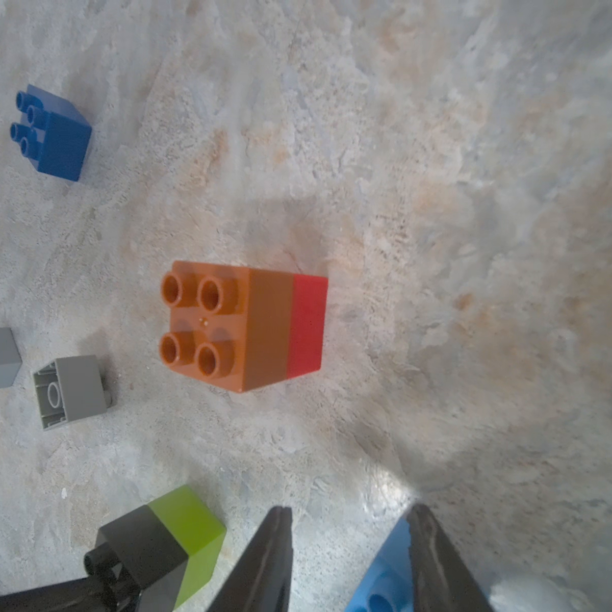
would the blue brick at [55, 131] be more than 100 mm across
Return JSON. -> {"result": false}
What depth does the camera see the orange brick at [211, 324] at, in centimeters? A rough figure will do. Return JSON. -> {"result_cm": 10}
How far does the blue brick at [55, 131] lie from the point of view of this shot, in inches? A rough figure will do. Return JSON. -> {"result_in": 7}
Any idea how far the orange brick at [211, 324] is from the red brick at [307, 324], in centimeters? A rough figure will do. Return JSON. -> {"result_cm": 3}
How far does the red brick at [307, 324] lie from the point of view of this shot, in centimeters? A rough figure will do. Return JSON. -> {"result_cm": 12}
